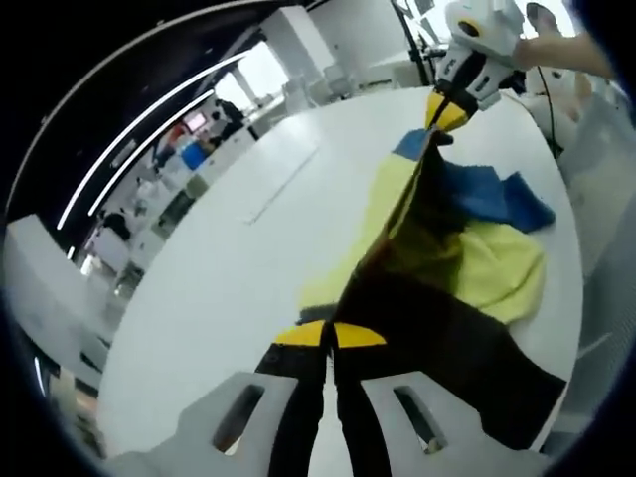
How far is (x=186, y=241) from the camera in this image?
1.953 ft

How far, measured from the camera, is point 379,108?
584 mm

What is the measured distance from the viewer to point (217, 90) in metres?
4.989

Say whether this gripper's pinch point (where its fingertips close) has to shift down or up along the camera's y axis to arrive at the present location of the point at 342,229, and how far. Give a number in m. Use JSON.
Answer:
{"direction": "up", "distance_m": 0.057}

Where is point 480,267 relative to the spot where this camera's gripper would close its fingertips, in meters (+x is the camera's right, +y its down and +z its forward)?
(0.146, -0.018, 0.033)

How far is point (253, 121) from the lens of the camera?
2.291 m

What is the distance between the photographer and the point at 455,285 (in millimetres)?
173

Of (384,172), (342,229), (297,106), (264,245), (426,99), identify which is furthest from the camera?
(297,106)

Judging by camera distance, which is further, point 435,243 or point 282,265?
point 282,265

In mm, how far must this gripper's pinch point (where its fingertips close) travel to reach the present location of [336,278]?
89

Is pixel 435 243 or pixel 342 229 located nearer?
pixel 435 243

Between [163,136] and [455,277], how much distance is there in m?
7.538

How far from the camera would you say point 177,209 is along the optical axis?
8.224 ft

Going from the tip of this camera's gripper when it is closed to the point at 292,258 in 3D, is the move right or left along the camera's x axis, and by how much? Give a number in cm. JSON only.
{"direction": "left", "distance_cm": 4.9}

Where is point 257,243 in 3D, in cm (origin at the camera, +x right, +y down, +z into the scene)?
(-13.0, 2.0, 38.3)

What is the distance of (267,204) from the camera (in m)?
0.468

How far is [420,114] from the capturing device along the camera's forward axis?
1.456 ft

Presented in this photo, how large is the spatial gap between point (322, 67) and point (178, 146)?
15.534ft

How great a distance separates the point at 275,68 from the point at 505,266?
252.43 inches

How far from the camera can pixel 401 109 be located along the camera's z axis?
20.02 inches

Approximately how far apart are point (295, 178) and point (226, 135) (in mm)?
2295

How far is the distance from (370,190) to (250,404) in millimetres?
327

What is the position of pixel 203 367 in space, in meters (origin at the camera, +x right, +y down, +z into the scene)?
(-0.198, 0.213, 0.243)

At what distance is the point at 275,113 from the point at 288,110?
0.777 meters

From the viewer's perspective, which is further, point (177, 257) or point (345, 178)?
point (177, 257)

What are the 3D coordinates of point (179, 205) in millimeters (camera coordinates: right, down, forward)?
(-2168, -416, 2524)

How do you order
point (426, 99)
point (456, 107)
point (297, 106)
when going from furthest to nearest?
point (297, 106) > point (426, 99) > point (456, 107)
